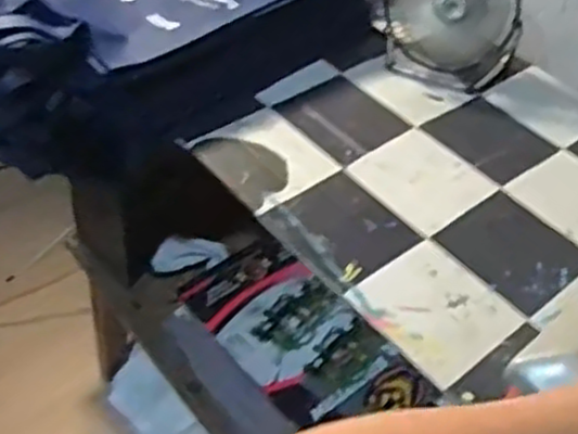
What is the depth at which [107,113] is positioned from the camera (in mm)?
982

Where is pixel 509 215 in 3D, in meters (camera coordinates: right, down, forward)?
(0.252, -0.003, 0.908)

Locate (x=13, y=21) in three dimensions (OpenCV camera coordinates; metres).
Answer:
(-0.311, -0.222, 0.906)

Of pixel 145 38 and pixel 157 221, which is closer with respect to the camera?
pixel 145 38

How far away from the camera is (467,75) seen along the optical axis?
1103mm

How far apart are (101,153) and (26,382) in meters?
0.812

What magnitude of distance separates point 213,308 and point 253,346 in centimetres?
9.6

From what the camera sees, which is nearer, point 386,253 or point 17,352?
point 386,253

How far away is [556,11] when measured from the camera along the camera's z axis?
118.3 cm

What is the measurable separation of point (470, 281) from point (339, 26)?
46.0 cm

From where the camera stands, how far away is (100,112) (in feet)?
3.220

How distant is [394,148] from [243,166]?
187mm

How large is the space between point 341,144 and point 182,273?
1.634ft

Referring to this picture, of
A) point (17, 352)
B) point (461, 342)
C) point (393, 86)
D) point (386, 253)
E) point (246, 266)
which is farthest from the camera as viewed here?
point (17, 352)

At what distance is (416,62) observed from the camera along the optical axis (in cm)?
111.9

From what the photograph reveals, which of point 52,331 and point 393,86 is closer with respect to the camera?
point 393,86

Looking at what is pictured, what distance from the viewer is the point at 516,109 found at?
1062 mm

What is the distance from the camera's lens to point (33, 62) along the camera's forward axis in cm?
92.4

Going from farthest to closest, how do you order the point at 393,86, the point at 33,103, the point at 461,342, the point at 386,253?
the point at 393,86 > the point at 33,103 > the point at 386,253 > the point at 461,342

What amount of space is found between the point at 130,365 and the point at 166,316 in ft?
1.128

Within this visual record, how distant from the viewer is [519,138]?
1018mm

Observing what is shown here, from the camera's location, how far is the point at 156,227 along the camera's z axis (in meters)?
1.355

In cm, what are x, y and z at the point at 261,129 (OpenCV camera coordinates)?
(-3.4, -11.2, 101.5)
